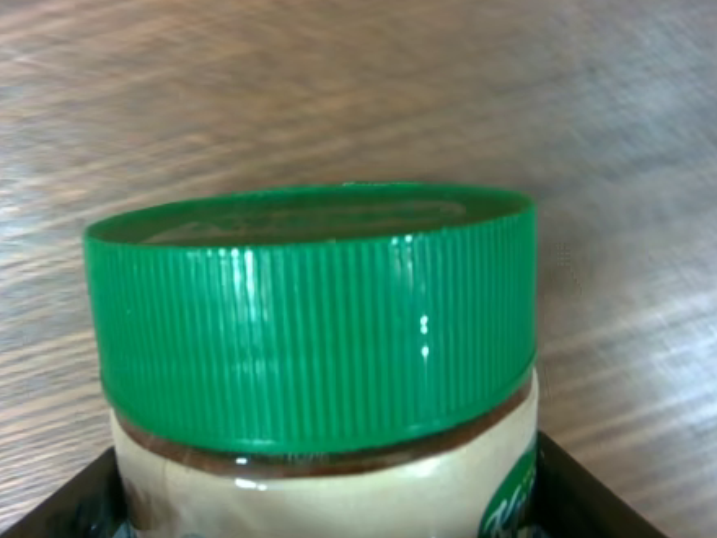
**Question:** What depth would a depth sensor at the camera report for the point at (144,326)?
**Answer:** I'd estimate 6.5 centimetres.

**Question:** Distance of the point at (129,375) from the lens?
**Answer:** Around 6.8 centimetres.

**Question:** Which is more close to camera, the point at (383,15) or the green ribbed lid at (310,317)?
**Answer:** Closer: the green ribbed lid at (310,317)

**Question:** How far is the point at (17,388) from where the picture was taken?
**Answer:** Approximately 11.5 centimetres.

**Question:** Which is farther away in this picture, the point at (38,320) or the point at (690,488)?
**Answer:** The point at (690,488), it's more distant.

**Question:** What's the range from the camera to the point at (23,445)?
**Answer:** That's 11.8 centimetres.

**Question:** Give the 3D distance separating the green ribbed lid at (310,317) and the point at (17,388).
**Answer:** About 9.3 centimetres, straight-line.

